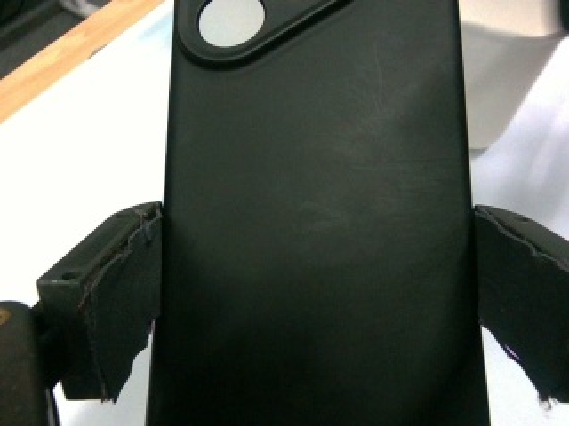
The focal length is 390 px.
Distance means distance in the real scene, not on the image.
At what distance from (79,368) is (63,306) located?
0.48 inches

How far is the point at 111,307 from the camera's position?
0.071 meters

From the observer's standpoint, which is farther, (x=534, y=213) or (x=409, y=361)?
(x=534, y=213)

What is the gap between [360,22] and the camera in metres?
0.100

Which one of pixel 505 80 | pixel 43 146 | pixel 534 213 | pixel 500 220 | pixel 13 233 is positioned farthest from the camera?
pixel 43 146

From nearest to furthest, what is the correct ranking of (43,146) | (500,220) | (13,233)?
(500,220)
(13,233)
(43,146)

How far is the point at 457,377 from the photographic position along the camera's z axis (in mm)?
86

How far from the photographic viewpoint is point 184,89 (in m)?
0.102

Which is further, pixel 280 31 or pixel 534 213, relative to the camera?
pixel 534 213

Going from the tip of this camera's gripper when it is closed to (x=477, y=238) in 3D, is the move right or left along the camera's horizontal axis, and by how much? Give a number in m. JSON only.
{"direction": "right", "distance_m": 0.037}

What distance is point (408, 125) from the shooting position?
0.095 meters

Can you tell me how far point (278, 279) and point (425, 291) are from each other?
0.034 metres

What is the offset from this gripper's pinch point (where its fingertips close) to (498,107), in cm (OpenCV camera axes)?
(12.2, -7.2, 12.1)

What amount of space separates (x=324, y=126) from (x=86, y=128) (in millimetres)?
294

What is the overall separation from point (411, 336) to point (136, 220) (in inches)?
2.64

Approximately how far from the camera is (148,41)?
381mm

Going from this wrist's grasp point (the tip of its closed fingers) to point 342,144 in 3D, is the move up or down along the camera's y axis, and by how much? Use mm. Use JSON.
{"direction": "up", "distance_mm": 25}

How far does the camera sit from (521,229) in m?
0.080

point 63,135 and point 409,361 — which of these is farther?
point 63,135

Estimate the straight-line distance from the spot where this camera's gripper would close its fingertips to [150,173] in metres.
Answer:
0.213

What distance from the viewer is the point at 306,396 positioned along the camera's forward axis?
0.087m

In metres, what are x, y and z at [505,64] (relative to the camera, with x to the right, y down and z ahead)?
(0.119, -0.080, 0.209)

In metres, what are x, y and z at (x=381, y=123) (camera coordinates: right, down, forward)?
(0.024, -0.022, 0.096)

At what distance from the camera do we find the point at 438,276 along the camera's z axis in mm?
89

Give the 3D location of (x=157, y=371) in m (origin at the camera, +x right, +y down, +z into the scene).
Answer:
(-0.030, 0.038, 0.091)

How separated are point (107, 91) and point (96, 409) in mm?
265

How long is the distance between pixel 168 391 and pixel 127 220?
1.61 inches
